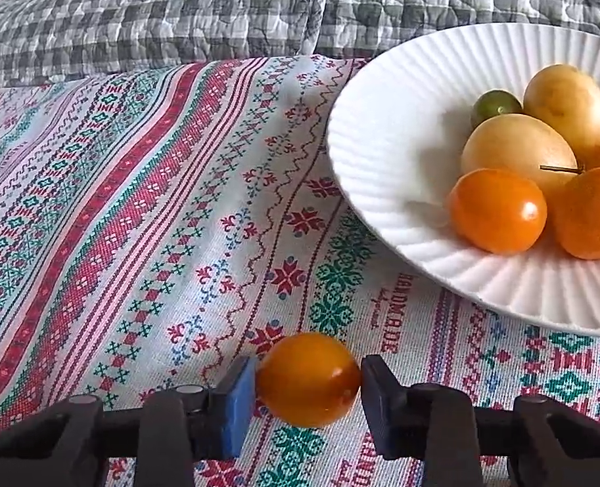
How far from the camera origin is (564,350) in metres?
0.153

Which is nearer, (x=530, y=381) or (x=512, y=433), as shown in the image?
(x=512, y=433)

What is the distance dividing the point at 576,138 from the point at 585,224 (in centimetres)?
5.3

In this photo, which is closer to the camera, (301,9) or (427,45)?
(427,45)

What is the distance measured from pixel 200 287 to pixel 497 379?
124mm

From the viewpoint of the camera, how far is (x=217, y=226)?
223 mm

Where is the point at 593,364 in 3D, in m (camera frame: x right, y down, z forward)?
(0.103, 0.042, 0.146)

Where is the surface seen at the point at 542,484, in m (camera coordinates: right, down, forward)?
(0.036, 0.036, 0.060)

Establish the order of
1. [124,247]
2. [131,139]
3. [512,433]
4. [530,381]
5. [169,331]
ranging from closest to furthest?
[512,433] < [530,381] < [169,331] < [124,247] < [131,139]

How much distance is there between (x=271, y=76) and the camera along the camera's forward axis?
0.296 meters

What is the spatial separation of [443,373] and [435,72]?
0.527ft

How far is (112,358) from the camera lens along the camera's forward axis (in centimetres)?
18.8

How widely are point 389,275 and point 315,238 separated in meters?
0.036

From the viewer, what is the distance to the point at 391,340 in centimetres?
17.3

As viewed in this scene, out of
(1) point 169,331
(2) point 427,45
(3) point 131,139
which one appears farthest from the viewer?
(3) point 131,139

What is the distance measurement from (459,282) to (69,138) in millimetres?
297

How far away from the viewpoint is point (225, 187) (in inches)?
9.41

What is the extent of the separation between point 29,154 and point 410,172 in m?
0.278

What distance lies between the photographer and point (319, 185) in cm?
23.8

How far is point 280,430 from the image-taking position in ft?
0.542

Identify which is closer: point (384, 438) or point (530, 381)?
point (384, 438)

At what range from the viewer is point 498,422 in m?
0.088

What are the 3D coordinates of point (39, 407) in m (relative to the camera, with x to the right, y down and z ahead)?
(-0.110, 0.069, 0.178)
